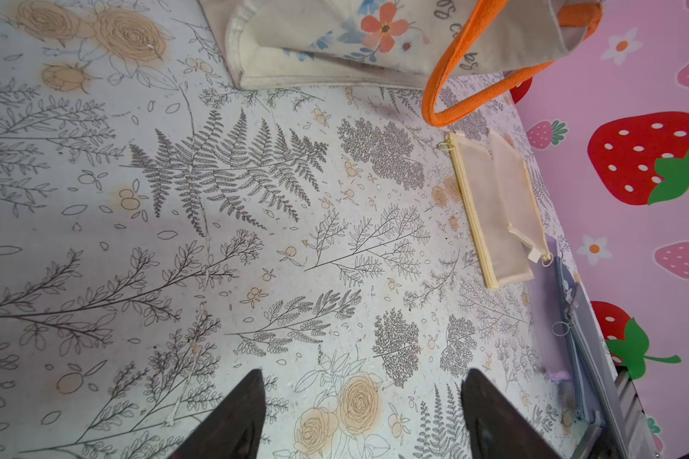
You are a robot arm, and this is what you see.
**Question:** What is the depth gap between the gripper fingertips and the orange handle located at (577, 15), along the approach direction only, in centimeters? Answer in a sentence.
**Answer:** Projected onto the approach axis, the distance from the fingertips to the orange handle located at (577, 15) comes to 24.1 cm.

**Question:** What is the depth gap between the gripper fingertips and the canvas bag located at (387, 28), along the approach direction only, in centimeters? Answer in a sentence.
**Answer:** Projected onto the approach axis, the distance from the fingertips to the canvas bag located at (387, 28) comes to 21.7 cm.

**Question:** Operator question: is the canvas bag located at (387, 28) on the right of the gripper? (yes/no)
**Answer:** yes

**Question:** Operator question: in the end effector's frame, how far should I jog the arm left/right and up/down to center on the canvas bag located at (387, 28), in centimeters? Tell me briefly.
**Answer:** You'd move 1.6 cm right and 12.2 cm up.

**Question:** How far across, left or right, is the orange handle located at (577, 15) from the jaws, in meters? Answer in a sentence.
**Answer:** Laterally, the orange handle located at (577, 15) lies away from the gripper tips by 0.191 m right.

